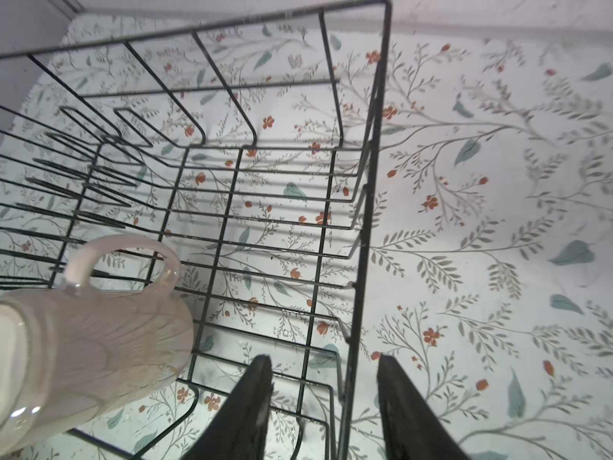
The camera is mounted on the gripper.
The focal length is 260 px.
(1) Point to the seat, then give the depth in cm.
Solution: Not visible.
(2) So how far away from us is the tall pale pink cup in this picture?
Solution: Approx. 16.9 centimetres.
